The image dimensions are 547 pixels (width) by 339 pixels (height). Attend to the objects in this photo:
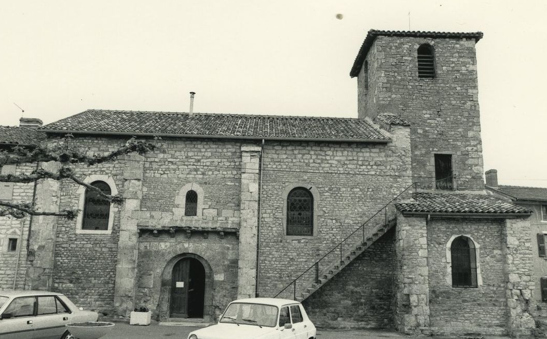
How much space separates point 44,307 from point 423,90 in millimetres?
15744

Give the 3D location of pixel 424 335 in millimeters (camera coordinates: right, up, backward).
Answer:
(4753, -5200, -13813)

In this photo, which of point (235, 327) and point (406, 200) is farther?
point (406, 200)

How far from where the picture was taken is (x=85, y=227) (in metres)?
16.0

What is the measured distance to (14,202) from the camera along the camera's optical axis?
15690 mm

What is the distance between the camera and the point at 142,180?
52.9 feet

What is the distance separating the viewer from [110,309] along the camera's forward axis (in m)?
15.3

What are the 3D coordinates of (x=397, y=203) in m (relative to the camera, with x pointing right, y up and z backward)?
(4.31, -1.19, -15.30)

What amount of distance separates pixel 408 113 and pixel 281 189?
6.47 m

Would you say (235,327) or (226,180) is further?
(226,180)

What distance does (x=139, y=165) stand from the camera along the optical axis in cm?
1606

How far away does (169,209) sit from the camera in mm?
15968

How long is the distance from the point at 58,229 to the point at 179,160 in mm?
4995

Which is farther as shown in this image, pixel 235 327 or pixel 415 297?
pixel 415 297

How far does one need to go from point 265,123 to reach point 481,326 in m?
10.8

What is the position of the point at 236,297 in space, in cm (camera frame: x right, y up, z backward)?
(-125, -440, -1506)

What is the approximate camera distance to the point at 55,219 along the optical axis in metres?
15.9

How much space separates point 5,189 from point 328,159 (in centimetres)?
1178

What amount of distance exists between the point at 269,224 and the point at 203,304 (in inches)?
144

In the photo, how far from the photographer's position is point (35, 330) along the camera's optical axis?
9.08 metres

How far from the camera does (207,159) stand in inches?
646
